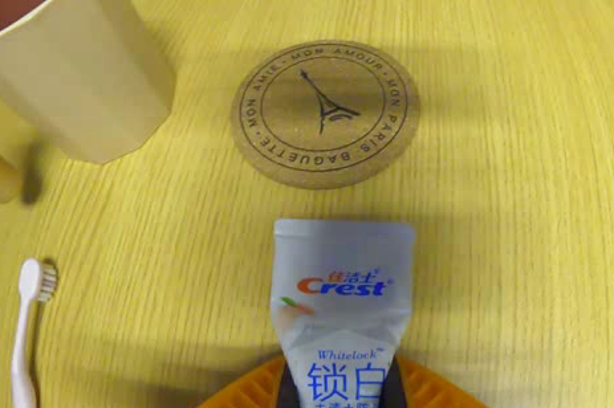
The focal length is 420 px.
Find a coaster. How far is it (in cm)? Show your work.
Pixel: (326, 101)
Edge pixels: (231, 115), (418, 115)
Span in pixels = 418 - 231 = 187 px
True span ≈ 9.3 cm
Distance from the camera = focal length × true span / span in pixels = 420 × 9.3 / 187 = 20.9 cm
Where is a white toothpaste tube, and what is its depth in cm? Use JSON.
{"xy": [344, 260], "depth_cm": 13.7}
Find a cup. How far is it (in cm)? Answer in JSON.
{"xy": [61, 54], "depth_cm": 12.8}
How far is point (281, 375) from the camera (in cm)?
12.5
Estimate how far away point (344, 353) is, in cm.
12.2
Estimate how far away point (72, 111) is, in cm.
15.4
